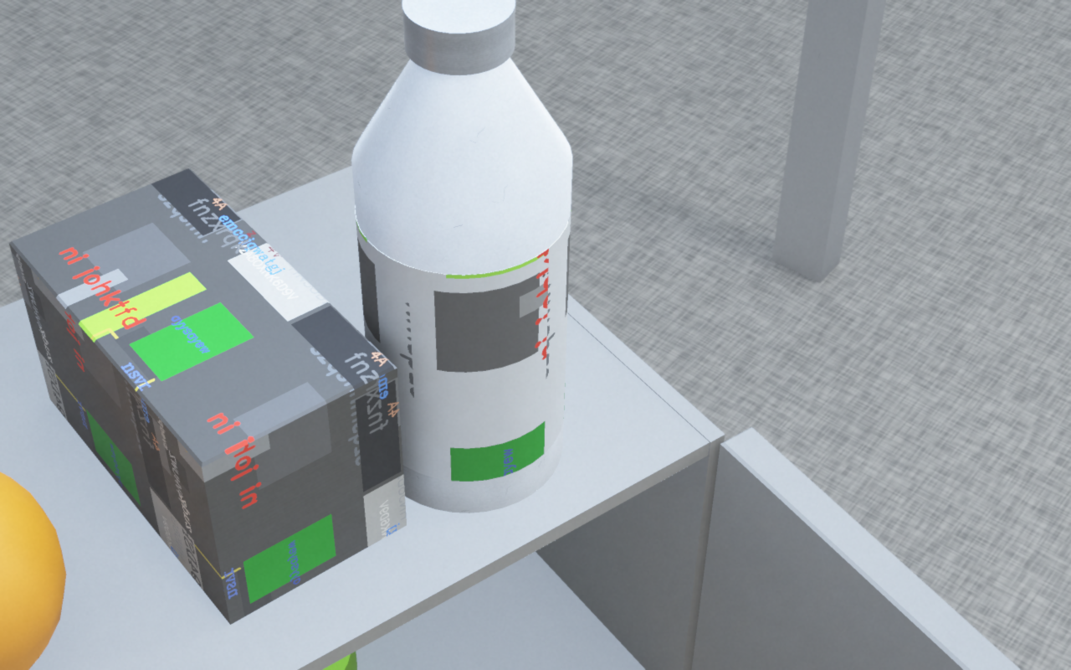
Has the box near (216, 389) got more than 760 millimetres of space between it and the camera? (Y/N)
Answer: N
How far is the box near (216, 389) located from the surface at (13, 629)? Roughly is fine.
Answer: 85 millimetres
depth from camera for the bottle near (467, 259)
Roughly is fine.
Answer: 457 millimetres
